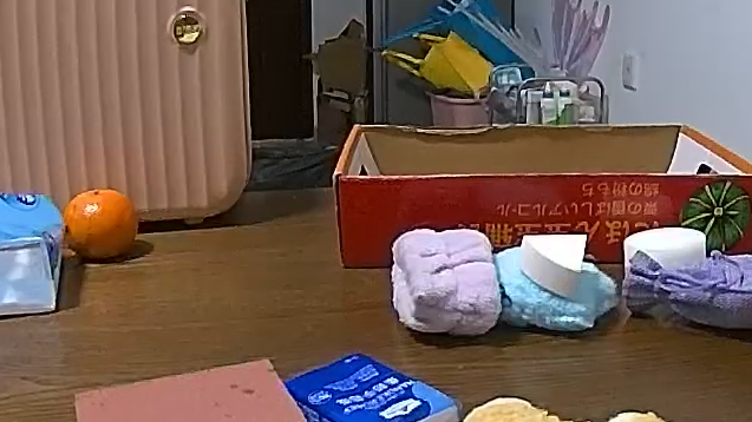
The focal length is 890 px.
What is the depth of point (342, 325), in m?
0.547
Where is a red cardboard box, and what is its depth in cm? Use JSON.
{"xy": [549, 193], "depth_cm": 64.7}
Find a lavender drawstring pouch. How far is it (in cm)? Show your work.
Location: (726, 288)
Edge pixels: (730, 330), (733, 256)
Span in pixels = √((733 - 730)² + (330 - 256)²) = 74 px
Actual span ≈ 4.6 cm
Distance = focal length · actual span / span in pixels = 890 · 4.6 / 74 = 55.3 cm
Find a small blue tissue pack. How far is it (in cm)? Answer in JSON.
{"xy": [372, 417], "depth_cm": 38.1}
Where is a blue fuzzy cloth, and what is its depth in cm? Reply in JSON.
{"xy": [561, 294], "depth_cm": 52.5}
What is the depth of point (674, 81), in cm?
198.7
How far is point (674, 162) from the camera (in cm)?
87.5
